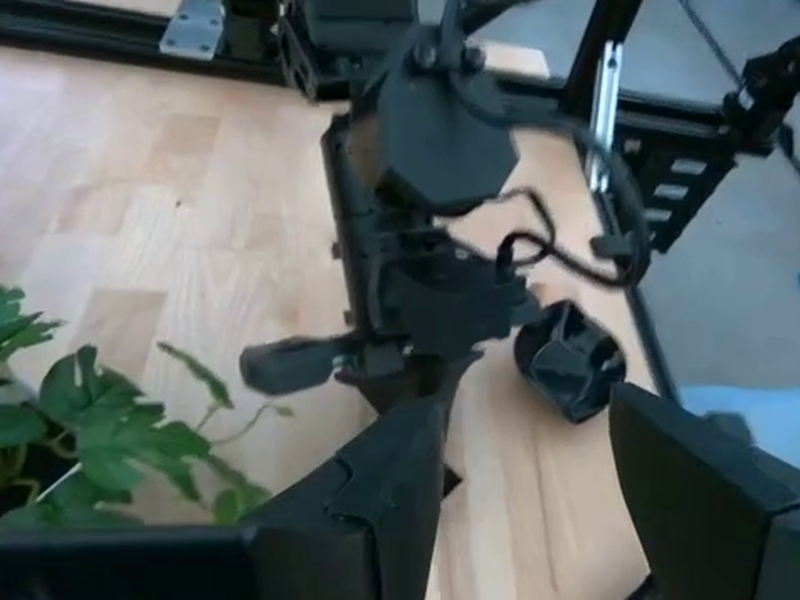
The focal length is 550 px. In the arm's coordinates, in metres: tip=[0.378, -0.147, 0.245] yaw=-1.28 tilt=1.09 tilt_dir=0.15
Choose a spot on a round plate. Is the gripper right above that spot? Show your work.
Round plate: pixel (568, 363)
Going straight down, the gripper lands: below the image
Offset right in the image: about 0.116 m
Offset up in the image: about 0.174 m
Image right, in the arm's axes = (cos(yaw), sin(yaw)) = (cos(-1.28), sin(-1.28)) = (0.287, -0.958)
Image up, in the arm's axes = (-sin(yaw), cos(yaw)) = (0.958, 0.287)
Move = offset right * image right + offset up * image up = 0.116 * (0.287, -0.958) + 0.174 * (0.958, 0.287) = (0.200, -0.061) m
Target = tip + move = (0.378, -0.147) + (0.200, -0.061) = (0.578, -0.208) m
Distance to move = sqrt(0.200^2 + (-0.061)^2) = 0.209 m
Lined up (within 0.02 m)? 0.209 >= 0.02, so no
